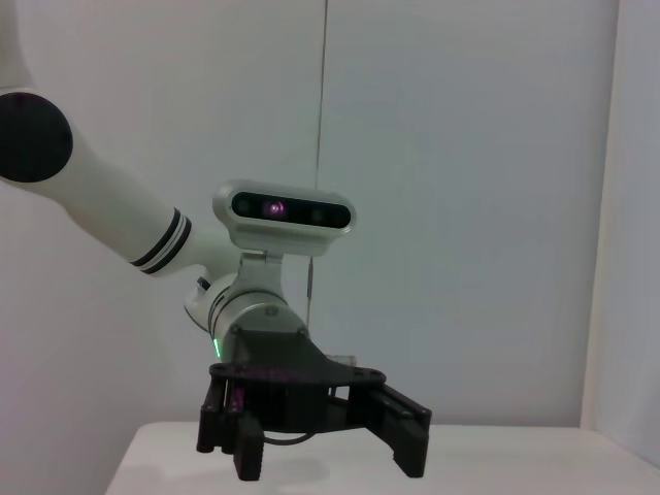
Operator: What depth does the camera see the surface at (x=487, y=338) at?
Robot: 29.1in
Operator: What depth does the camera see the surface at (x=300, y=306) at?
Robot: 27.5in
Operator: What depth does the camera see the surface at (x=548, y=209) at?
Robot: 28.9in
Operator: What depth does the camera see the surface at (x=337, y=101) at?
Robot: 26.7in
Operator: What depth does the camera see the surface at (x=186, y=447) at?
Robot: 24.0in
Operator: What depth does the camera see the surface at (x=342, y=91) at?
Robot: 26.7in
